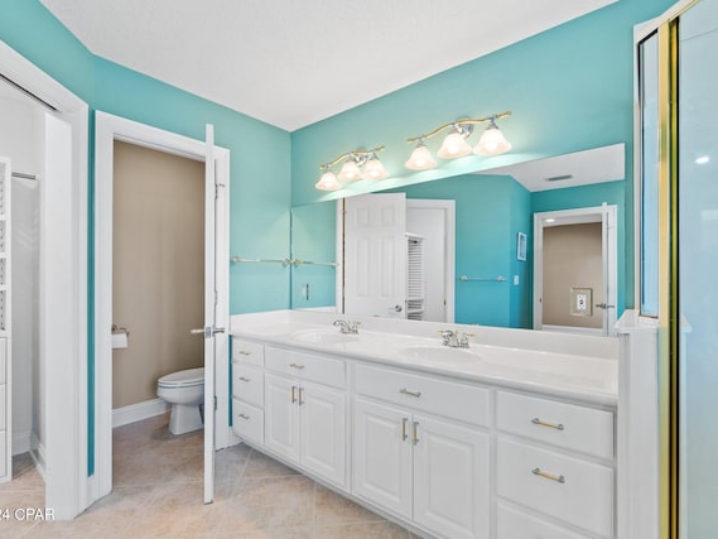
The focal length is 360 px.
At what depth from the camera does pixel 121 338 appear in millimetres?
2759

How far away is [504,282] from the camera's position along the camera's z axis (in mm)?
1906

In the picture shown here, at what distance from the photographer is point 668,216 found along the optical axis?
879 millimetres

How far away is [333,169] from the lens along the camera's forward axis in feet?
8.94

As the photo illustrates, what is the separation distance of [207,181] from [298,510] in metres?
1.78

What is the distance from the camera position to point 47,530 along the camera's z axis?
1.77 m

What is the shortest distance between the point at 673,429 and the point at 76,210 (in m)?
2.53

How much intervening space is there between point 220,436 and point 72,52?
2417 mm

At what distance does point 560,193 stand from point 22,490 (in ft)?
10.9

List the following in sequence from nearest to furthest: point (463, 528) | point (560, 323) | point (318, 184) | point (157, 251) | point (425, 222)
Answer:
point (463, 528), point (560, 323), point (425, 222), point (318, 184), point (157, 251)

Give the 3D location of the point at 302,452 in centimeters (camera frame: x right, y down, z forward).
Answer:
(-32, 103, 206)

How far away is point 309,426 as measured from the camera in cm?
202

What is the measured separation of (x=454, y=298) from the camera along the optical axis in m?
2.08

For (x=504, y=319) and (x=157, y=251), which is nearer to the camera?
(x=504, y=319)

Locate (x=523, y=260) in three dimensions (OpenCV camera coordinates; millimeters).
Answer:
(853, -46, 1866)

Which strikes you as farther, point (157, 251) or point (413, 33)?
point (157, 251)

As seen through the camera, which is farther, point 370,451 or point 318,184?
point 318,184

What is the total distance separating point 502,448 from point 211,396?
141 cm

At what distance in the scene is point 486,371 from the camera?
1406 millimetres

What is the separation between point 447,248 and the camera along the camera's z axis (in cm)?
213

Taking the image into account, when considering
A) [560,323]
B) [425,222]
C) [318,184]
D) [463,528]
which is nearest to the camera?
[463,528]

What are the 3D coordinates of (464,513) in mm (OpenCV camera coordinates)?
(418, 959, 1421)

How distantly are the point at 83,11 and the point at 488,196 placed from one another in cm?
215
